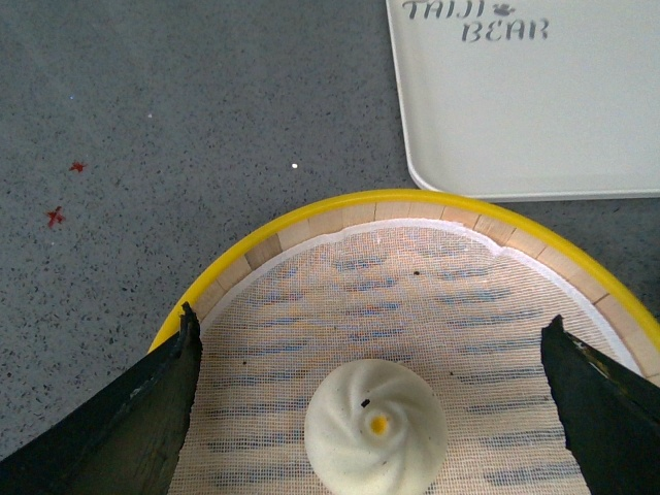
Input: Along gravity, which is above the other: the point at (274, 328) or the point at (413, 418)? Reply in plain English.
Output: The point at (413, 418) is higher.
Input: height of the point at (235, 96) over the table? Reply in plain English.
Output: Its height is 0.0 centimeters.
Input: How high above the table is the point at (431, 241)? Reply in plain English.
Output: It's 3.1 centimeters up.
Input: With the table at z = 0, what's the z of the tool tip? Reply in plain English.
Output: I'd estimate 12.6 centimeters.
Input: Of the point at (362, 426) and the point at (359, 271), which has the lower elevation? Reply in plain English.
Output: It's the point at (359, 271).
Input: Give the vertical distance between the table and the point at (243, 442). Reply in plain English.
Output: It's 2.8 centimeters up.
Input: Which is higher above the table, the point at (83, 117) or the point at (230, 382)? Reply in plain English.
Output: The point at (230, 382) is higher.
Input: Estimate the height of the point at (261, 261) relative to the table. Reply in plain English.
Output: Its height is 4.2 centimeters.
